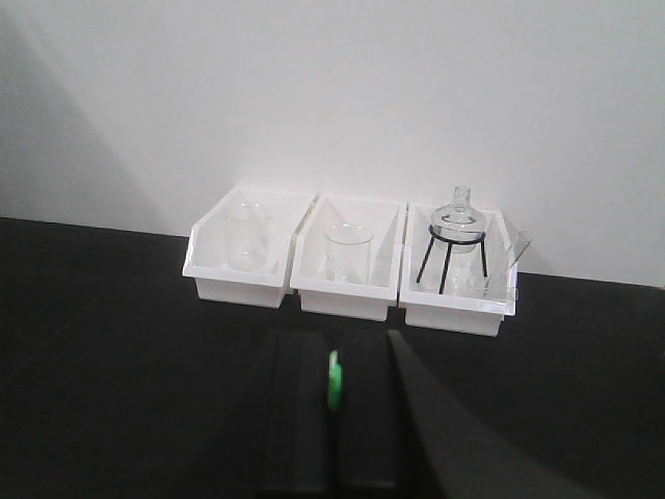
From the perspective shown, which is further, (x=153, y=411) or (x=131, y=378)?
(x=131, y=378)

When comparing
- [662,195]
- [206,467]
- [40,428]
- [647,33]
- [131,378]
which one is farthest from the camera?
[662,195]

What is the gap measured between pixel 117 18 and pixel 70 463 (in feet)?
2.24

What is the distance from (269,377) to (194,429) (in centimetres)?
52.3

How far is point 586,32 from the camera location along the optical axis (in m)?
0.75

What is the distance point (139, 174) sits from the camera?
96.8 centimetres

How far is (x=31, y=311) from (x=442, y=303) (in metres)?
0.59

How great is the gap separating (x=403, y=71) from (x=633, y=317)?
1.717 ft

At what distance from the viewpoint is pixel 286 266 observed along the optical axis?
0.74 meters

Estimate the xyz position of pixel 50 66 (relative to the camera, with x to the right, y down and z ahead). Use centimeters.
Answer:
(-49.5, -29.1, 91.2)

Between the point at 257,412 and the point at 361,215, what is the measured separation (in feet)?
2.73

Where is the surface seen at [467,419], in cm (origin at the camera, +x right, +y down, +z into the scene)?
(2.2, 3.1, 8.4)

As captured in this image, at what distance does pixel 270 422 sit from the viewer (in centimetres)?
8.4

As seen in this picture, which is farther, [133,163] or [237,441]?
[133,163]

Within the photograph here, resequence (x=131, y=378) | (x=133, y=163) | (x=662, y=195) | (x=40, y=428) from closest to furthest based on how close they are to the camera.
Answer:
(x=40, y=428) < (x=131, y=378) < (x=662, y=195) < (x=133, y=163)

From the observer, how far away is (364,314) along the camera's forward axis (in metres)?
0.76

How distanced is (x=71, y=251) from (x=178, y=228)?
0.622 ft

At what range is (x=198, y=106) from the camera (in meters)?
0.90

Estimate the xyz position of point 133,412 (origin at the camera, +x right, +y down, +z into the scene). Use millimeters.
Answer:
(-224, 206, 585)

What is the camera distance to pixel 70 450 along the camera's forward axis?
535mm

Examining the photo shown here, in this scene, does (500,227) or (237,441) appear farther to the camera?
(500,227)

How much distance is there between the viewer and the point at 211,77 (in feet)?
2.86

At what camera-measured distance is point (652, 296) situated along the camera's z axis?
2.821ft
